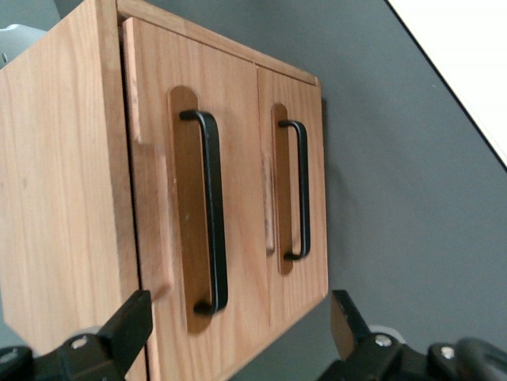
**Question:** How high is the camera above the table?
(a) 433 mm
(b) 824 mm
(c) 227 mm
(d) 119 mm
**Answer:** (a)

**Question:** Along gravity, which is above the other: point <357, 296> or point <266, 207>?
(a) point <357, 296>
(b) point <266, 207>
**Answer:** (b)

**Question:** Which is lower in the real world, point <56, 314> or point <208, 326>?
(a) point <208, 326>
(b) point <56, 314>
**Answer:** (a)

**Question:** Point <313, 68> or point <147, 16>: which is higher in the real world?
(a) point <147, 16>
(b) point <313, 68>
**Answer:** (a)

